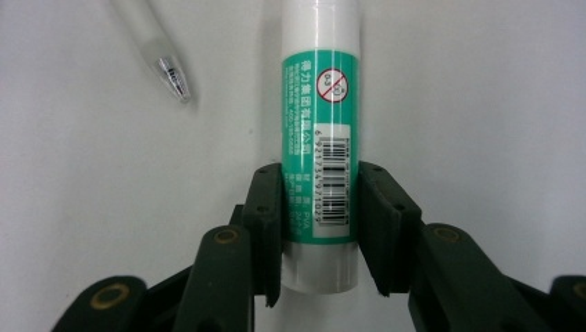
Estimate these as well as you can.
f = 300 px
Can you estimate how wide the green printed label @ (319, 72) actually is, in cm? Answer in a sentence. The width of the green printed label @ (319, 72) is 2.1 centimeters.
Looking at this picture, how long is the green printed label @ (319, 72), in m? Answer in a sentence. The real-world length of the green printed label @ (319, 72) comes to approximately 0.051 meters.
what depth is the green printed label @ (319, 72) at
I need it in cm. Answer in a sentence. Relative to the camera, the green printed label @ (319, 72) sits at a depth of 7.9 centimeters.
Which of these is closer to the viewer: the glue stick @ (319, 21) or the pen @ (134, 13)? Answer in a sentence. Between the glue stick @ (319, 21) and the pen @ (134, 13), the one that comes first in depth is the glue stick.
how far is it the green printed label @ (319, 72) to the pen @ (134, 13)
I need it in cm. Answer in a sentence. The straight-line distance between the green printed label @ (319, 72) and the pen @ (134, 13) is 8.8 centimeters.
